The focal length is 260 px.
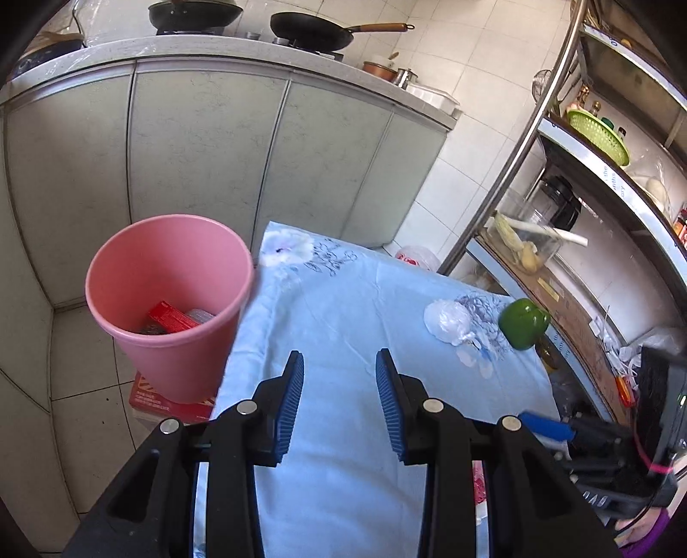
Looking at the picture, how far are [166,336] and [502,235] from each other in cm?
77.2

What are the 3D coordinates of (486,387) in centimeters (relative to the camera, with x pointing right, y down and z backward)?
(20.4, 13.6, -31.9)

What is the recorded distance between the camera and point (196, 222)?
1.121 feet

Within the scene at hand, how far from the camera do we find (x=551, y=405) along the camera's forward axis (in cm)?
32.4

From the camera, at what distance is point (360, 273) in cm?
38.4

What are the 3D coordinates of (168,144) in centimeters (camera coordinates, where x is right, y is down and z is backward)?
(-41.4, -34.7, -45.9)

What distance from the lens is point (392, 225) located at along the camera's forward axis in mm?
1246

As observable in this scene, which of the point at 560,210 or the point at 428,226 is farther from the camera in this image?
the point at 428,226

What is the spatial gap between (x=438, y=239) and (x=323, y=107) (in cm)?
78.4

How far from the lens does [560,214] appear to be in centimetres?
57.8

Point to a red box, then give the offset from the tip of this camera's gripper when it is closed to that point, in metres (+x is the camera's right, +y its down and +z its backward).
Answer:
(150, 402), offset (-0.326, 0.154, -0.204)

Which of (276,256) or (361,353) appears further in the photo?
(276,256)

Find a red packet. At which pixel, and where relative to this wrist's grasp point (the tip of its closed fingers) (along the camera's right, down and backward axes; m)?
(172, 317), offset (-0.281, 0.010, -0.243)

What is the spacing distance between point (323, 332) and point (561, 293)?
79.6 centimetres

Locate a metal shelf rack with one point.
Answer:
(607, 177)

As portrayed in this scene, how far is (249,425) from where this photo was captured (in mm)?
70

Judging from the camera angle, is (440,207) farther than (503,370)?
Yes

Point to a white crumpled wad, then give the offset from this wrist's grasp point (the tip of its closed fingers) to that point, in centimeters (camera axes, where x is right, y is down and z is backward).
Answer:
(446, 319), offset (13.6, 0.2, -19.5)

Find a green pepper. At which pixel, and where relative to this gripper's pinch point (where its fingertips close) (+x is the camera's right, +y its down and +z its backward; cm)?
[524, 322], offset (31.3, 2.0, -24.7)

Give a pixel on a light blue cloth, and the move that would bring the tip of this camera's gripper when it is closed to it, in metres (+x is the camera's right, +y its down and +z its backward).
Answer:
(343, 321), offset (0.002, 0.002, -0.187)

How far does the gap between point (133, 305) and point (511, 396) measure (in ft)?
1.96

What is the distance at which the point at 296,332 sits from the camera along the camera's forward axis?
0.922ft

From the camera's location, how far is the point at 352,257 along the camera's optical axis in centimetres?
39.1
